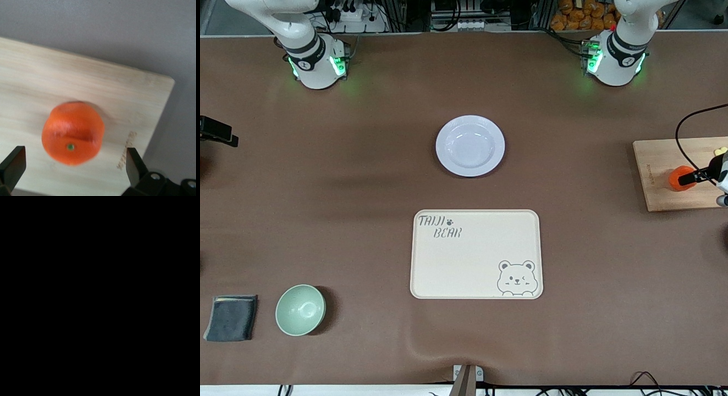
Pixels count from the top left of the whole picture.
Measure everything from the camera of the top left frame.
Prompt: How far is the orange @ (x=73, y=133) from me, looking through this camera, in metres? Number only.
Response: 0.182

Prompt: Follow the gripper's pointing line: does it get within 0.04 metres of the orange @ (x=73, y=133)? Write 1 for yes and 0 for no.
Response: 1

